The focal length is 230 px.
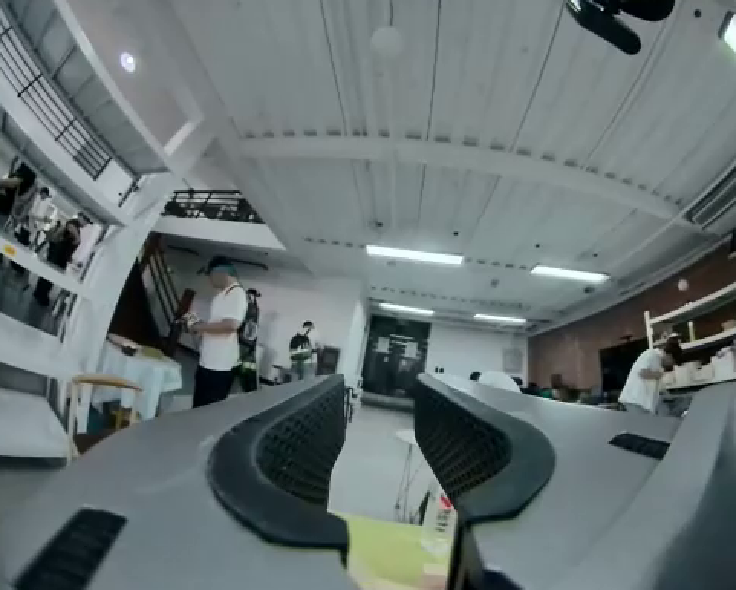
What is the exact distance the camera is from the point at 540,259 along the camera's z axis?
2.989 metres

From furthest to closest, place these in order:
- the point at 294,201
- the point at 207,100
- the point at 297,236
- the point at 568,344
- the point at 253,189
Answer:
the point at 568,344 > the point at 297,236 > the point at 294,201 > the point at 253,189 > the point at 207,100

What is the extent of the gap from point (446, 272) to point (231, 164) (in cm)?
361.1

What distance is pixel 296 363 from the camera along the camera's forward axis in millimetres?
3823

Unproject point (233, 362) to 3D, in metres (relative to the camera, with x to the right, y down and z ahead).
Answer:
(-1.054, 0.550, 1.695)

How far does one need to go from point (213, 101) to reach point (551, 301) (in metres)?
6.527

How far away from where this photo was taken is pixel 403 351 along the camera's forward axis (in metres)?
5.754

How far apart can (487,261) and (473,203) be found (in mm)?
1401

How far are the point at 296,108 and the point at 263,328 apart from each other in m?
4.073

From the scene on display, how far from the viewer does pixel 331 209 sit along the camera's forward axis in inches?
114.55

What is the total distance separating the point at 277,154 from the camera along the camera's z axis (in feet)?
6.241

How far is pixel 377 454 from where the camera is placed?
9.192 ft

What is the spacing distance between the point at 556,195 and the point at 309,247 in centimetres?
379.0

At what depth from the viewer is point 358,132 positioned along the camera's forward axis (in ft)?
5.725

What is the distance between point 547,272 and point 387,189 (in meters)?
2.305

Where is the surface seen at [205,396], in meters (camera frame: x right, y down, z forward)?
(-1.290, 0.838, 1.622)

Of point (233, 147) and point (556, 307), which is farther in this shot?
point (556, 307)

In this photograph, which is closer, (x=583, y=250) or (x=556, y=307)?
(x=583, y=250)

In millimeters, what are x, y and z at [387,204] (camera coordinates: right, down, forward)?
(234, -1074, 2613)

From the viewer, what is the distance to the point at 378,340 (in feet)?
19.275

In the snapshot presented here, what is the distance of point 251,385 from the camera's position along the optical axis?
173.4 cm

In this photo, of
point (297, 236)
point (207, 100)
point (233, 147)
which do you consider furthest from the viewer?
point (297, 236)

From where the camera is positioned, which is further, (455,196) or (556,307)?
(556,307)
